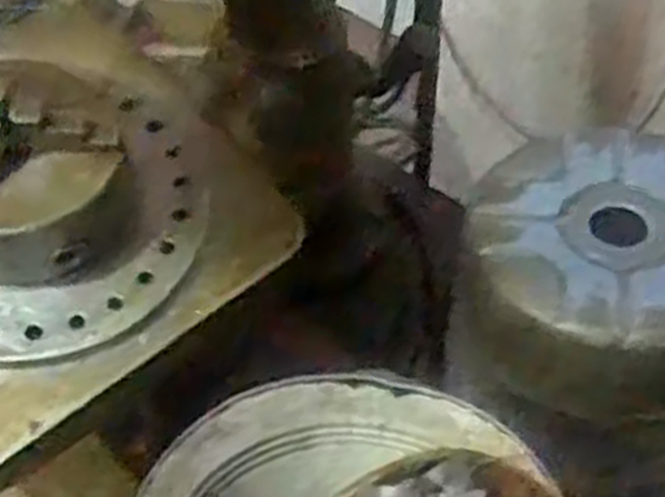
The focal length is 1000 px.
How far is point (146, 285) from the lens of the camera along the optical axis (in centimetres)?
59.1

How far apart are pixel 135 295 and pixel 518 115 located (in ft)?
2.973

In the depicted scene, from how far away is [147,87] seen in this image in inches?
26.89

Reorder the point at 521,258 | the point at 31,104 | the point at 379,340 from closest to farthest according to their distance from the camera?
the point at 31,104 < the point at 521,258 < the point at 379,340

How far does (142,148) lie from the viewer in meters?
0.641

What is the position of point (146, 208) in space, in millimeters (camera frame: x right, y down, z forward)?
(-114, -24, 619)

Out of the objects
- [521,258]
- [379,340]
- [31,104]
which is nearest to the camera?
[31,104]

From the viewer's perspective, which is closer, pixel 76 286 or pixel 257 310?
pixel 76 286

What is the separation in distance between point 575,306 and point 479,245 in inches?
3.22

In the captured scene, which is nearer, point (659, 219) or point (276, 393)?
point (276, 393)

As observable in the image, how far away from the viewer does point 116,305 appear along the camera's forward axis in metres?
0.581

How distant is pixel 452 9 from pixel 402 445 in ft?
2.619

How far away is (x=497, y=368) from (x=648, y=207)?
0.161 metres

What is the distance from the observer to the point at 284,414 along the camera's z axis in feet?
2.004

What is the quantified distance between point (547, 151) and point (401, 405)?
27.8 cm

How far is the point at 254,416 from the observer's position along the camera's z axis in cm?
60.3

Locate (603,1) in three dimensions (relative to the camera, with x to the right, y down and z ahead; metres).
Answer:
(0.306, -0.278, 1.156)

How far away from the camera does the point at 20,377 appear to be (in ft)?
1.829

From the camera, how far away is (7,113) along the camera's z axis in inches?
21.43

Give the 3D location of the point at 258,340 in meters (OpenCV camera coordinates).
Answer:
(-0.057, 0.070, 0.762)

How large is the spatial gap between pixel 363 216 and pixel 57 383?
0.351 m

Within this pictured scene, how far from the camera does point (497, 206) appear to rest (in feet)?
2.436
